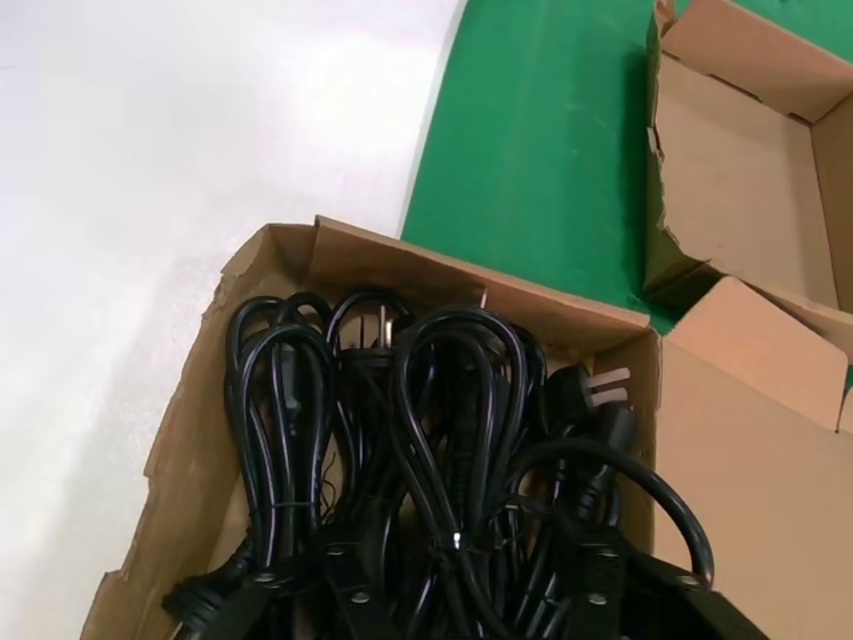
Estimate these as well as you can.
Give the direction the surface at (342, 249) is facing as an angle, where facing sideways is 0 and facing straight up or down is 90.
6°
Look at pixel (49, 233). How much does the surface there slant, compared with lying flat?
0°
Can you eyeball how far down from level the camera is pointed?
64°
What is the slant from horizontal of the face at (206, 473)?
62°
